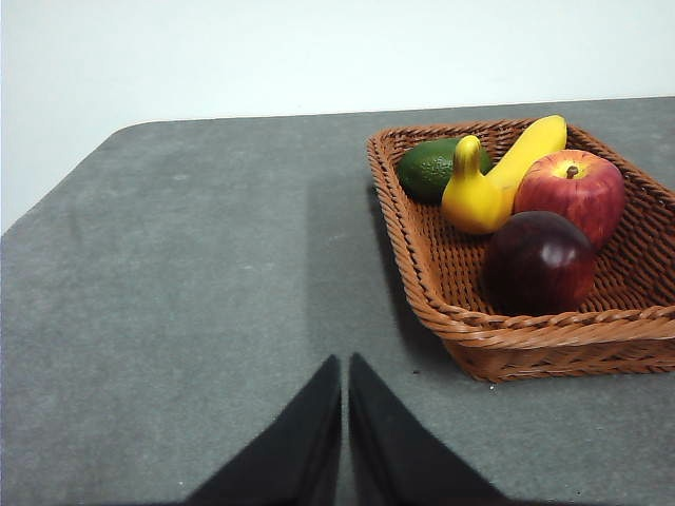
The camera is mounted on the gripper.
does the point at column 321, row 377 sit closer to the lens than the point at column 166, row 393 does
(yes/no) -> Yes
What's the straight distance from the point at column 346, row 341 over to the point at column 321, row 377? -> Close to 197 millimeters.
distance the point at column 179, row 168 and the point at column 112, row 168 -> I get 80 millimeters.
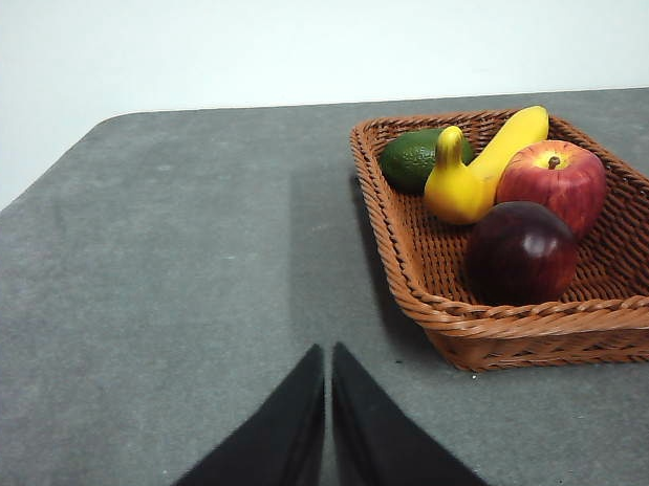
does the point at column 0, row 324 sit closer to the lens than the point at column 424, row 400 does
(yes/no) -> No
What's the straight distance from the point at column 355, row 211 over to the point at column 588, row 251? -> Close to 188 millimeters.
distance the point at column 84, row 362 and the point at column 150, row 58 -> I get 508 millimeters.
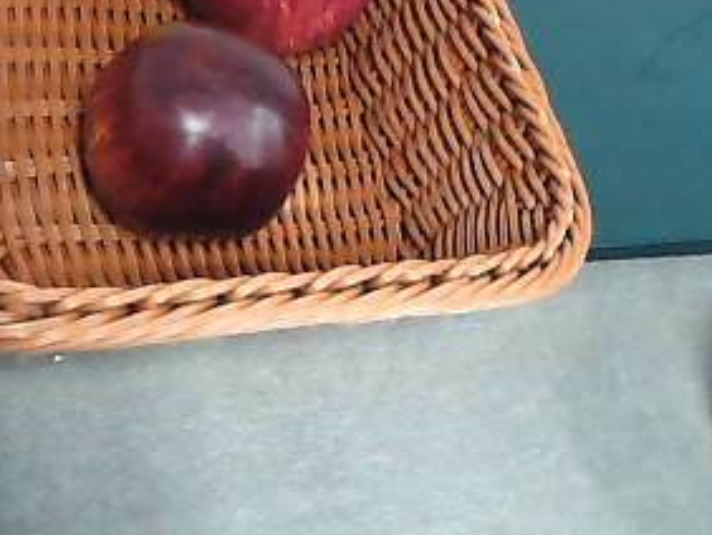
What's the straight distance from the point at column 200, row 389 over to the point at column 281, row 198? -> Close to 62 millimeters.
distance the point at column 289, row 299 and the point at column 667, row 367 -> I get 170 millimeters.
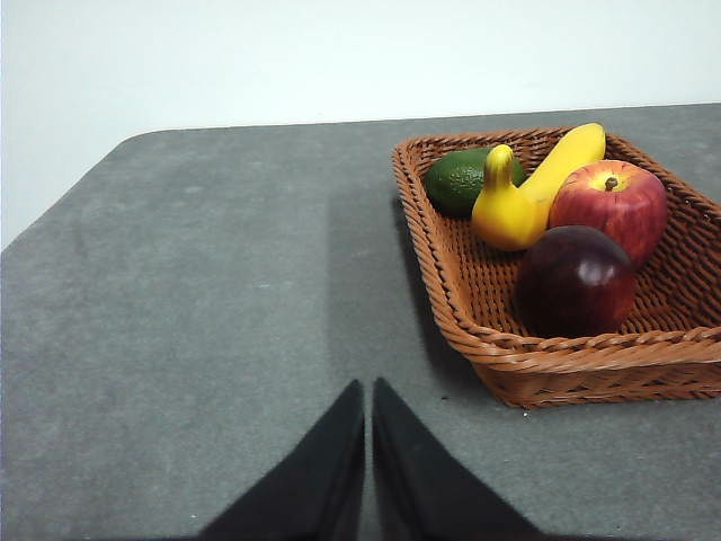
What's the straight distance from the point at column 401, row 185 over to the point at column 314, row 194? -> Close to 153 millimeters.
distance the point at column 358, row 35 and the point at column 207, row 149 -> I get 240 millimeters.
